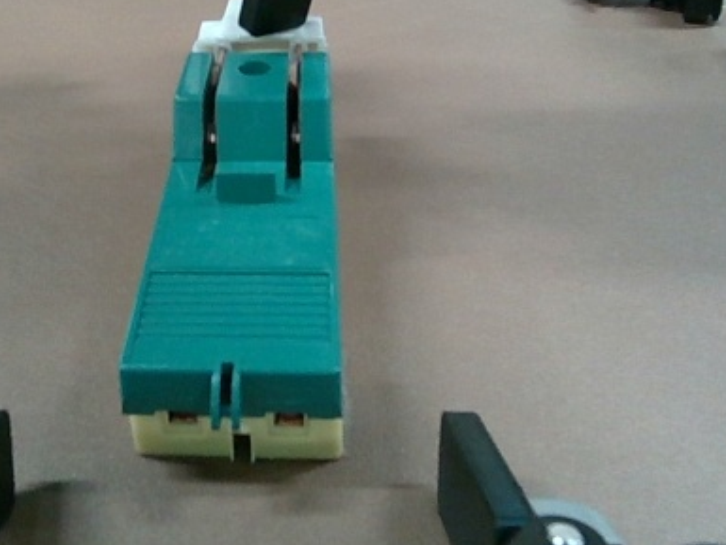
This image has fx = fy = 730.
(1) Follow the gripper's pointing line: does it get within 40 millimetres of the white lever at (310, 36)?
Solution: No.
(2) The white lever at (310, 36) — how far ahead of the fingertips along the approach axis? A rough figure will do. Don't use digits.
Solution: Sixty-one millimetres.
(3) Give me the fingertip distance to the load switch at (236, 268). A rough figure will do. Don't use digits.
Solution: Forty-three millimetres.
